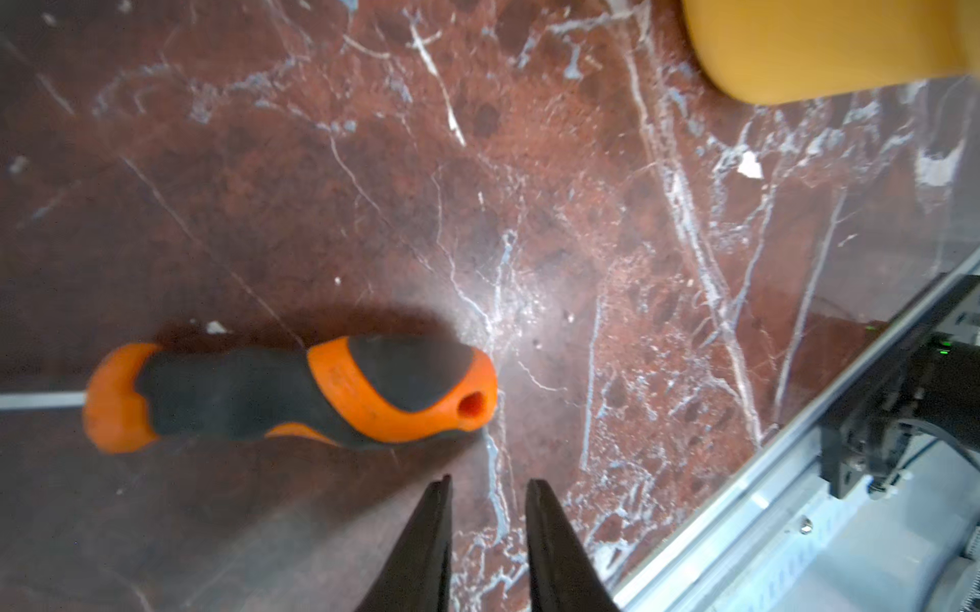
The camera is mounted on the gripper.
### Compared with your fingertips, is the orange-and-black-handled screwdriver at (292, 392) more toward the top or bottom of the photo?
top

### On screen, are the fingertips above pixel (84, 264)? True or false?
false

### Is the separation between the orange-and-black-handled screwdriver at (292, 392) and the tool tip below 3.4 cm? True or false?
false

